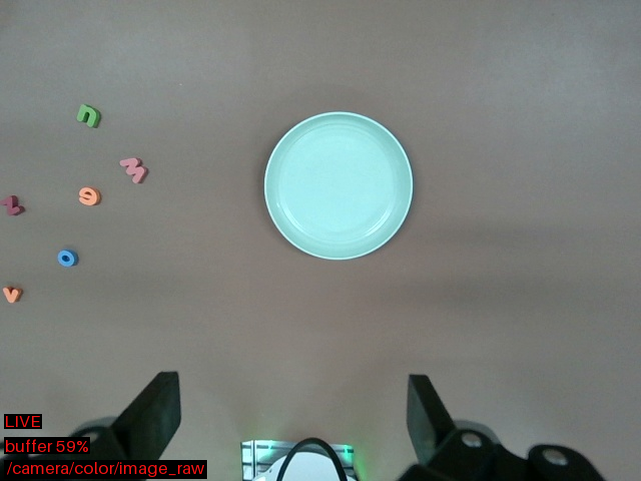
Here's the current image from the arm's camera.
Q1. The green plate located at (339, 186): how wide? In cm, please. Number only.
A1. 19.9

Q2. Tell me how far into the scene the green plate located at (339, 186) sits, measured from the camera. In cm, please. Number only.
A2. 53.8

